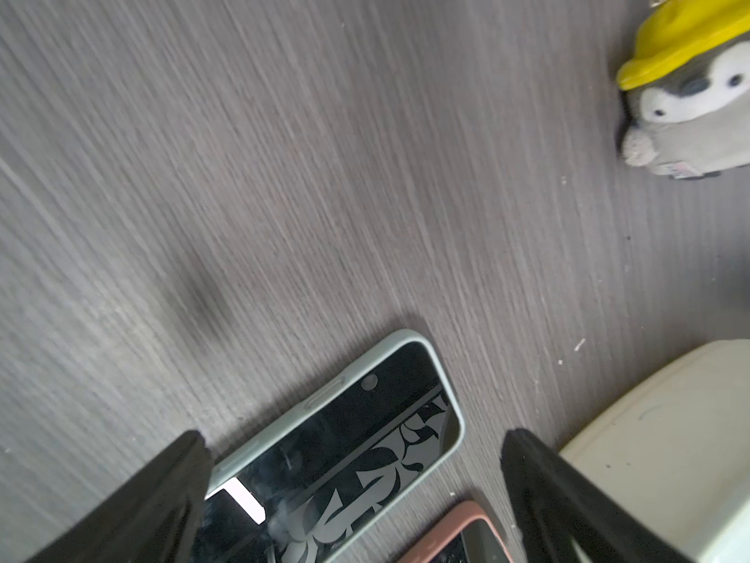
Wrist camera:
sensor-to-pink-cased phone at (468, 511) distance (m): 0.19
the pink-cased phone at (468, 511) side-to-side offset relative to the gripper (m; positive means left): -0.07
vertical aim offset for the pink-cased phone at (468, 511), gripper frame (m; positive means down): 0.11
